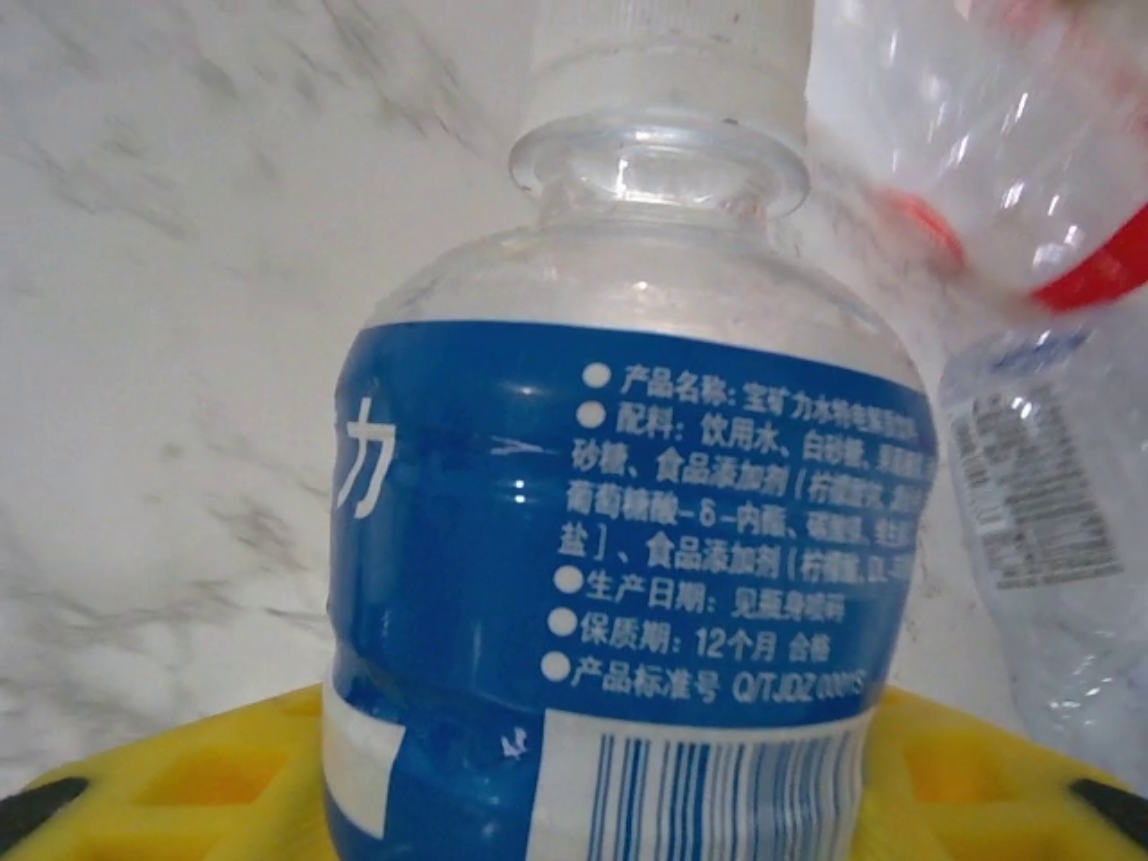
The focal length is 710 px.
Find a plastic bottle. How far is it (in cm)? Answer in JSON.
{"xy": [635, 467], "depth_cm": 5.5}
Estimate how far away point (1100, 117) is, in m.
0.16
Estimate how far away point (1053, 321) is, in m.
0.17
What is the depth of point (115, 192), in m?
0.26
